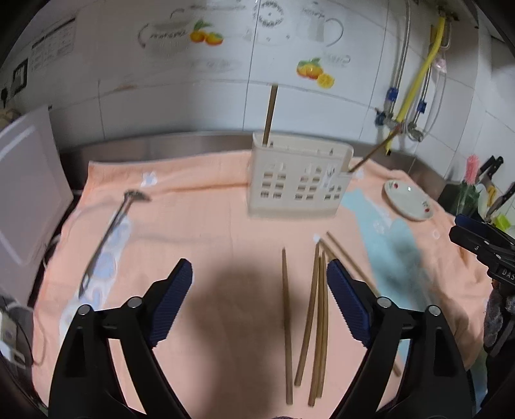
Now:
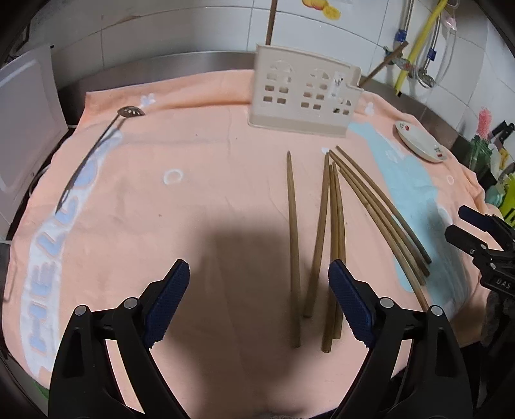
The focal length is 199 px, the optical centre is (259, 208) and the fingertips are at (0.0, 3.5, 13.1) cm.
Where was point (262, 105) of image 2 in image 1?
[260, 200]
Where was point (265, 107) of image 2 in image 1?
[262, 201]
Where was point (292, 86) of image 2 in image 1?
[287, 182]
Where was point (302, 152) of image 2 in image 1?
[295, 246]
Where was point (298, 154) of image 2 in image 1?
[292, 248]
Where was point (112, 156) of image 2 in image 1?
[126, 250]
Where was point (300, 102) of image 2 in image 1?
[294, 195]
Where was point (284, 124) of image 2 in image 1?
[280, 214]
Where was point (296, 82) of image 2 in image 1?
[291, 178]
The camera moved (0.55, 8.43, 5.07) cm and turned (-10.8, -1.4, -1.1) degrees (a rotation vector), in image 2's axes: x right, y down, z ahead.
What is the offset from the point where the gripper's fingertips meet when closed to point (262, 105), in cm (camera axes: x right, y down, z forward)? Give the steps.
Same point in image 1: (260, 200)
Lens distortion: too large to triangulate
Depth by eye ≈ 28.9 cm
Right of the camera ≈ 0.5 cm
Down from the camera ≈ -16.5 cm
Offset = (right, down, depth) − fingertips = (0.5, -16.5, 28.9) − (0.0, 3.5, 13.1) = (0.5, -20.0, 15.8) cm
Is that point where the fingertips would close? no
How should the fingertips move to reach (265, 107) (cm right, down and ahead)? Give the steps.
Same point in image 1: (262, 201)
Lens distortion: too large to triangulate
Depth by eye ≈ 29.0 cm
Right of the camera ≈ 0.9 cm
Down from the camera ≈ -16.2 cm
Offset = (right, down, depth) − fingertips = (0.9, -16.2, 29.0) − (0.0, 3.5, 13.1) = (0.9, -19.7, 15.9) cm
Is that point where the fingertips would close? no
